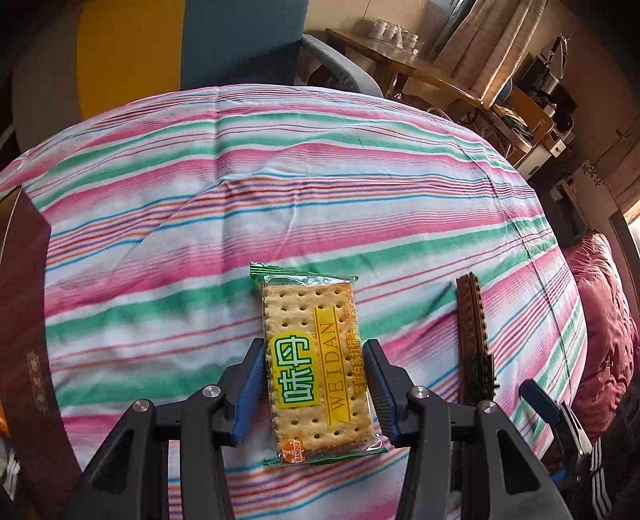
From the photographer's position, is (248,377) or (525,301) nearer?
(248,377)

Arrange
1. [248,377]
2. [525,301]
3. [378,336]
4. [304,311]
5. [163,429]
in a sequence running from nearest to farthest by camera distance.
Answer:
[163,429]
[248,377]
[304,311]
[378,336]
[525,301]

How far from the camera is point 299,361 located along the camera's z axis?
0.105 metres

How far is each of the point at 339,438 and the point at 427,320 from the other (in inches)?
3.80

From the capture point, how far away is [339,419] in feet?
0.317

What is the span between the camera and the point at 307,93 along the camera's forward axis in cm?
24.7

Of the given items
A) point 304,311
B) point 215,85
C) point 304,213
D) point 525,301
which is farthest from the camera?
point 215,85

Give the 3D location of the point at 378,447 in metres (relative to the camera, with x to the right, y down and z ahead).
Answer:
(0.030, 0.080, 0.095)

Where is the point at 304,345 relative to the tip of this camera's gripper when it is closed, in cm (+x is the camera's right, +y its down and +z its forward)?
(-0.4, -0.5, -2.1)

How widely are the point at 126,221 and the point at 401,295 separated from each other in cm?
19.5

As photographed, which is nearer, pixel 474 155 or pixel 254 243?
pixel 254 243

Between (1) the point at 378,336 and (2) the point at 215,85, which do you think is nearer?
(1) the point at 378,336

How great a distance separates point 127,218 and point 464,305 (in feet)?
0.815

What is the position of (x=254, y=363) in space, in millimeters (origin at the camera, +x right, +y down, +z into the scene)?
(-25, 35, 95)

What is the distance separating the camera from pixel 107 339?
98 millimetres

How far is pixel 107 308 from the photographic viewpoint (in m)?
0.105

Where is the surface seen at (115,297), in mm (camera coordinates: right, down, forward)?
(-116, 10, 109)

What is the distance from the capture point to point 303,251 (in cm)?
15.3

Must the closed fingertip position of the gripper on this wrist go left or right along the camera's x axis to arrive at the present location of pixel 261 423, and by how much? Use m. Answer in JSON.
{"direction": "left", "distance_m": 0.026}

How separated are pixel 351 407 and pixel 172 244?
0.134 metres

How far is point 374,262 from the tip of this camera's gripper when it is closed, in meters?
0.069

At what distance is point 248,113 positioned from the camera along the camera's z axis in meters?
0.204

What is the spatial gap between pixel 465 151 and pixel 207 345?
419mm

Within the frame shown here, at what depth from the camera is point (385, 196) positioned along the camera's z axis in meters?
0.193

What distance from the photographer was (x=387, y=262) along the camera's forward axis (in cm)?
16.4

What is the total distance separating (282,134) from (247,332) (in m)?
0.176

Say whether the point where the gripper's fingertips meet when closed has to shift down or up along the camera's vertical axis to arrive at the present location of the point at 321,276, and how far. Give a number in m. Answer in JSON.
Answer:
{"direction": "up", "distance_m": 0.036}
